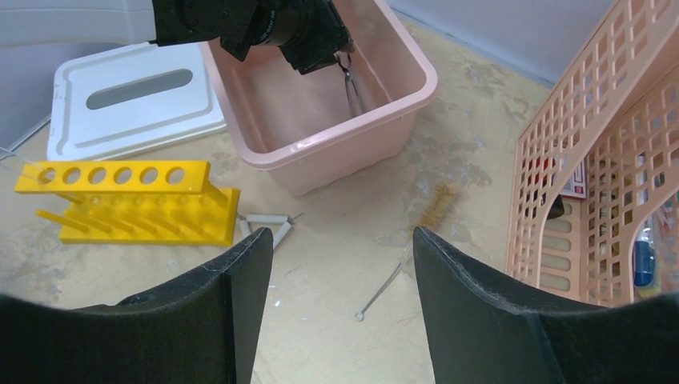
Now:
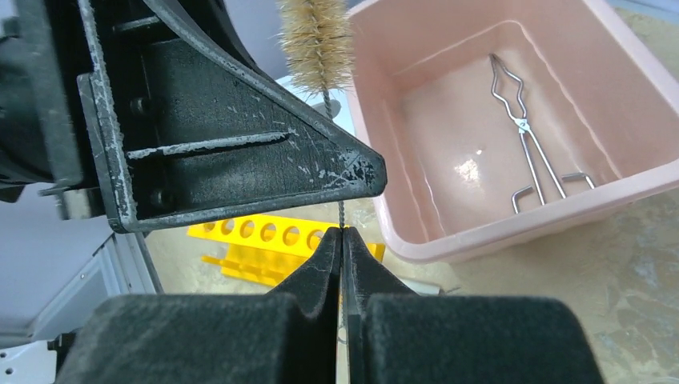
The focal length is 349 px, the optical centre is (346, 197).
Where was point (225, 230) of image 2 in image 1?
[68, 181]
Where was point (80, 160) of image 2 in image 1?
moved
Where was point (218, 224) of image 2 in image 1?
[58, 174]
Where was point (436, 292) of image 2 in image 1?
[285, 219]
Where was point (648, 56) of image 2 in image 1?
[406, 32]
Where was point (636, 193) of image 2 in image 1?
[401, 108]
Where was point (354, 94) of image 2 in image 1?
[208, 51]
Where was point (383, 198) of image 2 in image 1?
[235, 122]
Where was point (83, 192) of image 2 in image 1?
moved
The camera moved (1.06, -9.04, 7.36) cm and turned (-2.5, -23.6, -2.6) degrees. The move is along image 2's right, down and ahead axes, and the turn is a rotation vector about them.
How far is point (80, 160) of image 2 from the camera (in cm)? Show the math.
Match in image 1: it moved, so can't triangulate
Depth ≈ 10.6 cm
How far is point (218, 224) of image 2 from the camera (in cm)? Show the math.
Match in image 1: (58, 174)
Lens distortion: small
Corrected for the turn = (58, 174) rotated by (2.5, 23.6, 2.6) degrees = (247, 157)
Shift in y = 157 - 224 = -67 px
Pixels from centre = 157 - 197 = -40 px
Depth = (focal length * move down - pixels from centre * move ahead) / shift = (349 * (-9.04) - (-40) * 7.36) / (-67) = (-3154.96 - (-294.4)) / (-67) = -2860.56 / (-67) = 42.7 cm
